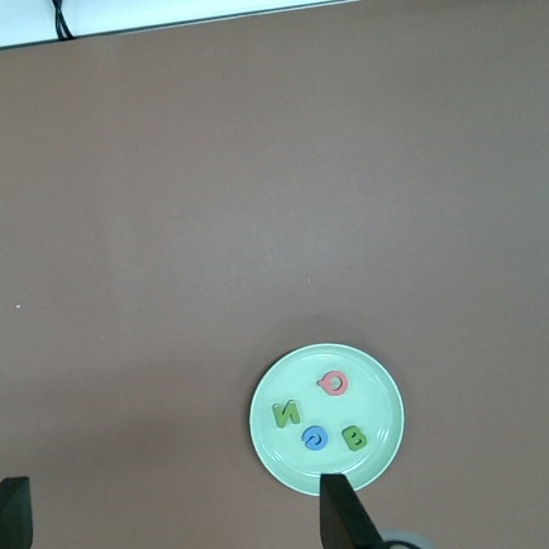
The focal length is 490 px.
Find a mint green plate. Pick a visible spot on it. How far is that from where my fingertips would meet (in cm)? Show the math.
Where the fingertips would meet: at (175, 483), depth ≈ 16.4 cm
Mint green plate: at (326, 411), depth ≈ 64.7 cm
Ahead = object depth - fingertip depth = 64.7 - 16.4 = 48.3 cm
Right of the fingertips ≈ 16.8 cm
Down from the fingertips ≈ 8.1 cm
Straight-line distance = sqrt(ahead^2 + right^2 + down^2) = sqrt(48.3^2 + 16.8^2 + 8.1^2) = 51.8 cm
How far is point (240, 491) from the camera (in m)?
0.653
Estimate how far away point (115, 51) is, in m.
0.641
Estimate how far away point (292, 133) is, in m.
0.641
